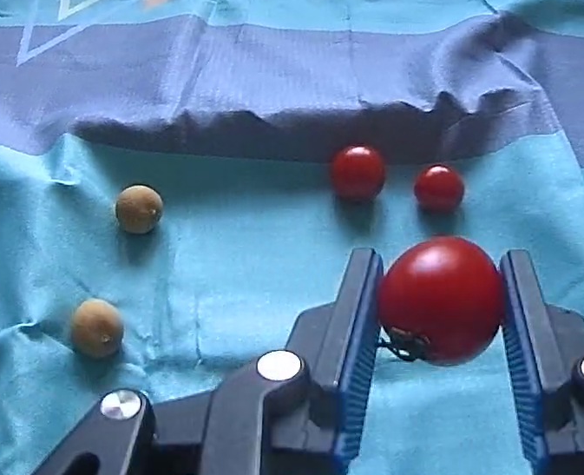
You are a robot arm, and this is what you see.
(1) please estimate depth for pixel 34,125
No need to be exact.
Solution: Roughly 13in
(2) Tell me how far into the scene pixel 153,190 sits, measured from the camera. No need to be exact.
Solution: Roughly 11in
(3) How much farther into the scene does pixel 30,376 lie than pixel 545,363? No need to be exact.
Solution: Roughly 5in
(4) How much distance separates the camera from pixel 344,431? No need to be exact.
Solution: Roughly 3in
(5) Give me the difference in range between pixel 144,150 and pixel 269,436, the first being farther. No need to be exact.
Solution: Roughly 9in
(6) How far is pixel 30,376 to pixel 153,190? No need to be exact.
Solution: Roughly 5in
